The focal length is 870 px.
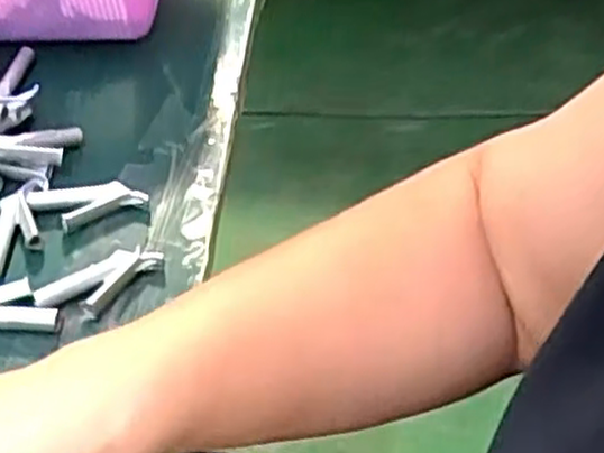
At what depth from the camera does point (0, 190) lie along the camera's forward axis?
463 mm

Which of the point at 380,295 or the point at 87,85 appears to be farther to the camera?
the point at 87,85

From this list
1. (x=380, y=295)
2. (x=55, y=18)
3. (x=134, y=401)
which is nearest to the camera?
(x=134, y=401)

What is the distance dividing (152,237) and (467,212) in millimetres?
170

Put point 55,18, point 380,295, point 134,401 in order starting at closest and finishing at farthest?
point 134,401, point 380,295, point 55,18

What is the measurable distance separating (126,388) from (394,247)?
0.117m

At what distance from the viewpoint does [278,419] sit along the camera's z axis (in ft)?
1.077

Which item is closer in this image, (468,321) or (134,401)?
(134,401)

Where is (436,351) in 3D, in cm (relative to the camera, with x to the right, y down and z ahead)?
(5.0, 4.8, 34.4)

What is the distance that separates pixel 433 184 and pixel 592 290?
0.458ft

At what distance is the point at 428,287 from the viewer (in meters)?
0.338

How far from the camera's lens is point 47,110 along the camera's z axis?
20.28 inches

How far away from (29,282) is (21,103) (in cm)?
13.6

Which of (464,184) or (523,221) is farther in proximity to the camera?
(464,184)

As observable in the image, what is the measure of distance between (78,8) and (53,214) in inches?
5.87

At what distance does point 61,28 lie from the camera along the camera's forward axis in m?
0.538

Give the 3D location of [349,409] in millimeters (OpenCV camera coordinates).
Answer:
(18, 70, 343)

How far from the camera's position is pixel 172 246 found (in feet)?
1.442

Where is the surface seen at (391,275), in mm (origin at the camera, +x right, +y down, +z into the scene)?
(33, 18, 340)

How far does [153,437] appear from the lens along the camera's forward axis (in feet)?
0.981

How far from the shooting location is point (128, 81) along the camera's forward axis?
558mm

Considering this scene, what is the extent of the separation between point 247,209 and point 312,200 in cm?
11.5

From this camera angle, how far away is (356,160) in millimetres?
1440
